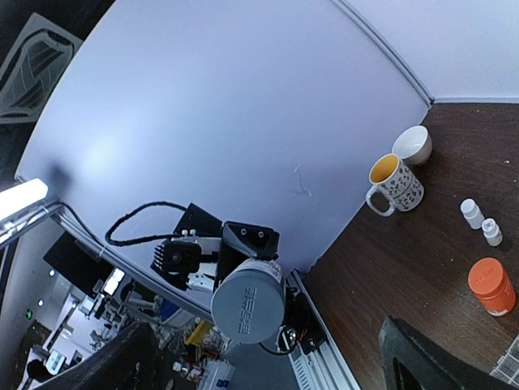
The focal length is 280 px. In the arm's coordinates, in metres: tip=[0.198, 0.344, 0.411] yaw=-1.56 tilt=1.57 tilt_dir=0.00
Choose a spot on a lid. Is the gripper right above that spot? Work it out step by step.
Lid: at (487, 276)
Where the gripper would land: below the picture
Gap right in the picture ≈ 0.101 m
Gap up in the picture ≈ 0.131 m
Picture right, in the arm's axes = (cos(yaw), sin(yaw)) = (cos(-1.56), sin(-1.56)) = (0.011, -1.000)
Picture up, in the arm's axes = (-sin(yaw), cos(yaw)) = (1.000, 0.011)
Move = gap right * picture right + gap up * picture up = 0.101 * (0.011, -1.000) + 0.131 * (1.000, 0.011) = (0.132, -0.100) m
Goal = tip + move = (0.198, 0.344) + (0.132, -0.100) = (0.330, 0.244) m
Length of the move = sqrt(0.132^2 + (-0.100)^2) = 0.166 m
Lined up (within 0.02 m)? 0.166 >= 0.02, so no
